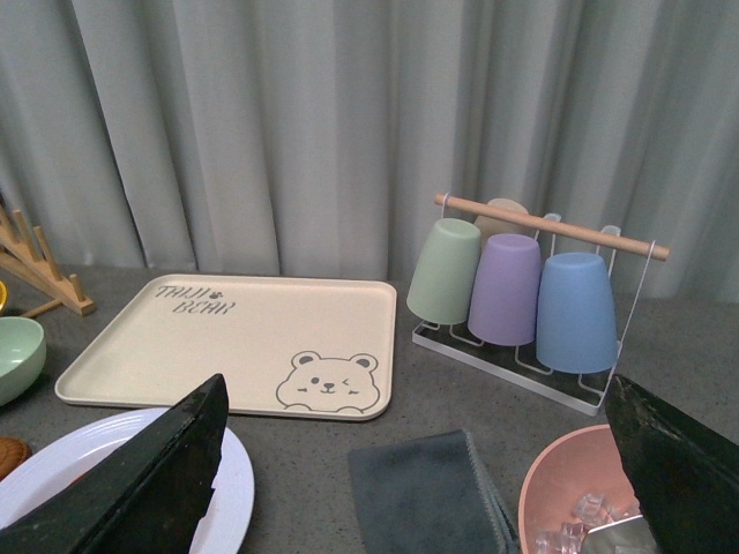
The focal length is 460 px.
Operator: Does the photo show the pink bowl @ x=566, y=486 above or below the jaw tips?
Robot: below
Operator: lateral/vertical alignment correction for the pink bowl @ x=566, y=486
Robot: right: 142 millimeters, then down: 240 millimeters
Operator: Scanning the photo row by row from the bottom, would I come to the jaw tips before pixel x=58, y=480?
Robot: no
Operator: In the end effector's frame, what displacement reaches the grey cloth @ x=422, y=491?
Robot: right: 37 millimeters, then down: 288 millimeters, then forward: 179 millimeters
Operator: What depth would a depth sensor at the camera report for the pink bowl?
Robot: about 349 millimeters
